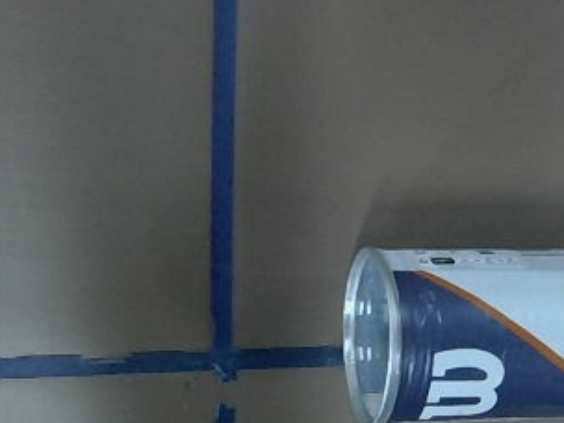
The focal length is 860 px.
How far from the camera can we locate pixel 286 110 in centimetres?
38.1

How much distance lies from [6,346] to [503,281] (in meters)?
0.214

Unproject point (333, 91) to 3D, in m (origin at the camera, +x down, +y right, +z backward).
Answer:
(-0.053, 0.023, -0.383)

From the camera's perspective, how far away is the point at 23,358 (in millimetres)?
378

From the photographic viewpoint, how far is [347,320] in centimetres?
39.3

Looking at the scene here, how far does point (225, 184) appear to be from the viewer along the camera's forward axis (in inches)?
15.02

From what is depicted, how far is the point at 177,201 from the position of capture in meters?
0.379

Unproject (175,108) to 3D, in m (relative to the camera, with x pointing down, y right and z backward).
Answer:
(-0.044, -0.045, -0.373)

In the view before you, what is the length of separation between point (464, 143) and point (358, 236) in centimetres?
6.5

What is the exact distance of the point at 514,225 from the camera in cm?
40.7

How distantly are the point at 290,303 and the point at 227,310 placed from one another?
29 millimetres

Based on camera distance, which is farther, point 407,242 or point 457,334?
point 407,242

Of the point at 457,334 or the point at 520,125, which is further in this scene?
the point at 520,125

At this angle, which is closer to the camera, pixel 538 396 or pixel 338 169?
pixel 538 396

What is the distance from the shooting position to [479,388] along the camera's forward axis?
336 millimetres

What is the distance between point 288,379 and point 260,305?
0.039 metres

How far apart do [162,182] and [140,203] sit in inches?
0.51

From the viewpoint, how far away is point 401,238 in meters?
0.399

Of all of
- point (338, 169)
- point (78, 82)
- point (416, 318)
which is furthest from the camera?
point (338, 169)

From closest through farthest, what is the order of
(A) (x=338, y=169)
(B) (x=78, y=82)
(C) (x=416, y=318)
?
1. (C) (x=416, y=318)
2. (B) (x=78, y=82)
3. (A) (x=338, y=169)

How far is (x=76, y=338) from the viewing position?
380 mm

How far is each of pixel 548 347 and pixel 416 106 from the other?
0.124 metres

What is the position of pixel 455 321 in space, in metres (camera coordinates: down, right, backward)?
(0.043, 0.068, -0.331)
